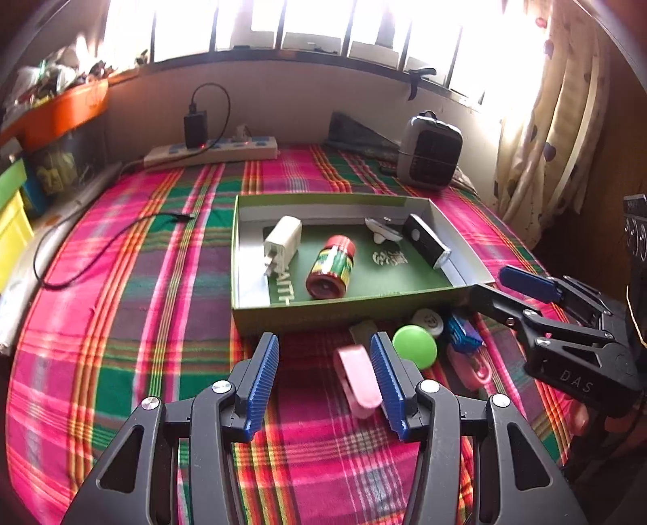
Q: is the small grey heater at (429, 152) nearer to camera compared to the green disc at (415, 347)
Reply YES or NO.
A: NO
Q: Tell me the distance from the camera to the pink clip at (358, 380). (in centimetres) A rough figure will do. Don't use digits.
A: fourteen centimetres
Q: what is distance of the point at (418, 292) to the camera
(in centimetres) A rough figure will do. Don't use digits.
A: eighteen centimetres
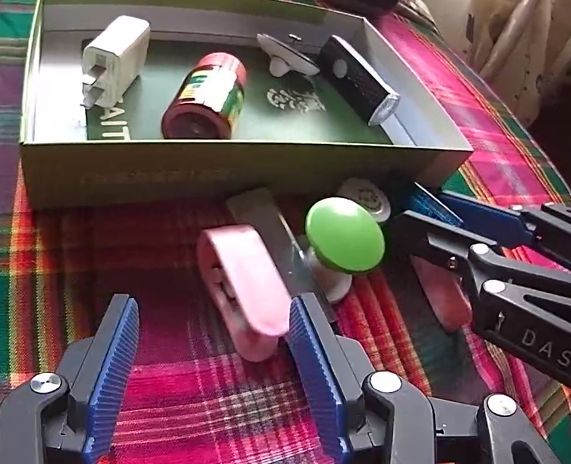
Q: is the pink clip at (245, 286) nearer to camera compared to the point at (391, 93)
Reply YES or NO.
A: YES
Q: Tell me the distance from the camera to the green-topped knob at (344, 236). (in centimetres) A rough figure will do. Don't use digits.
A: fifteen centimetres
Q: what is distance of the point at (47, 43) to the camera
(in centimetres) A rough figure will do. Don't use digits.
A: nineteen centimetres
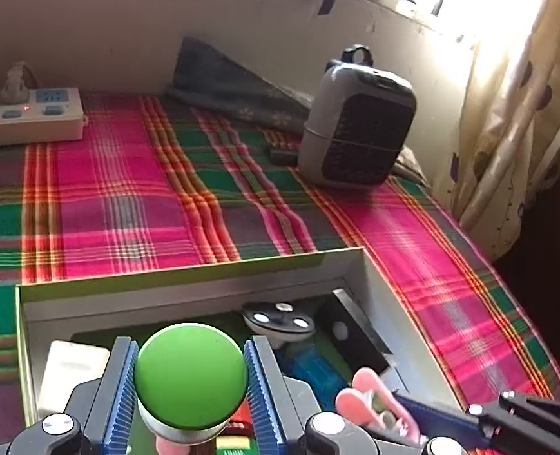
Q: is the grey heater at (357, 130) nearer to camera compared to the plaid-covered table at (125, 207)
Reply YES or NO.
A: NO
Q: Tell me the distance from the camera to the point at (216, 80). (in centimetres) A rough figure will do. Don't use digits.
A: forty-six centimetres
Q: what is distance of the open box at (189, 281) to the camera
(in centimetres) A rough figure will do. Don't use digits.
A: twenty-three centimetres
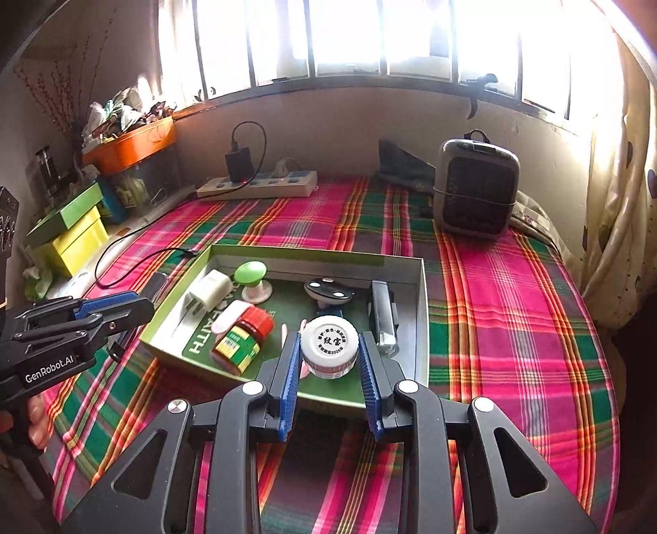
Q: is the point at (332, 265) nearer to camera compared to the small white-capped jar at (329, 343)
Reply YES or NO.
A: NO
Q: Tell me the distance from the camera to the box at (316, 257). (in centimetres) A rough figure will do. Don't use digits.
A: twenty-six centimetres
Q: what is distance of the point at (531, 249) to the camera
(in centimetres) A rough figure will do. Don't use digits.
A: twenty-nine centimetres
